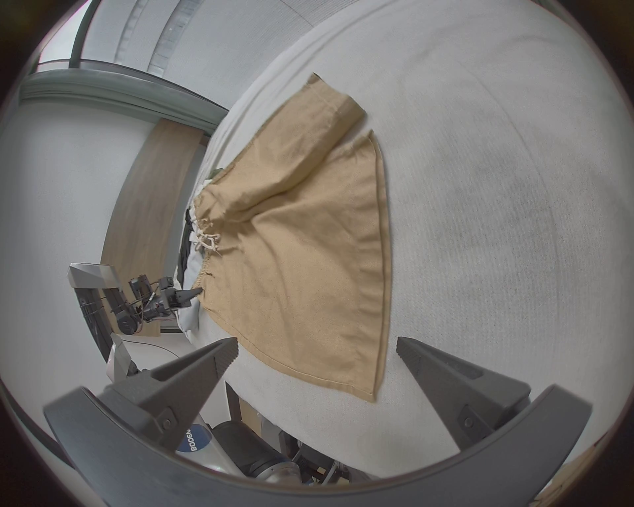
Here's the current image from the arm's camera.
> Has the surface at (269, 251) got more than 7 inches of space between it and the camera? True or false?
true
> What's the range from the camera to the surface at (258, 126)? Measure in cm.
37.2 centimetres
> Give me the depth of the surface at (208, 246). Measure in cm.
36.5 centimetres
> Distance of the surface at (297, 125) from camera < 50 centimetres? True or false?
true
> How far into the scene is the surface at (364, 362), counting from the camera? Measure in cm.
12.1 centimetres
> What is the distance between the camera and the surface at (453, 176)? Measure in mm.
94 millimetres
